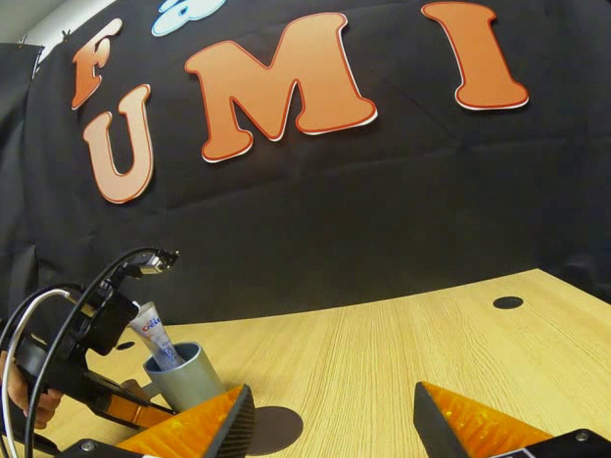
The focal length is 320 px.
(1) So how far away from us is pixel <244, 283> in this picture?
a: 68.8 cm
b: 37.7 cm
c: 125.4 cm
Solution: a
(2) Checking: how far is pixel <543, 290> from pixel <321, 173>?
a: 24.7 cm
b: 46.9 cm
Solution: b
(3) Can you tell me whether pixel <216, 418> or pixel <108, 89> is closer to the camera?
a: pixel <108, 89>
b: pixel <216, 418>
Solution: b
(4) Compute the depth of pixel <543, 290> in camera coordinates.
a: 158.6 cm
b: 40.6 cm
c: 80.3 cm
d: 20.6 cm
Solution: b
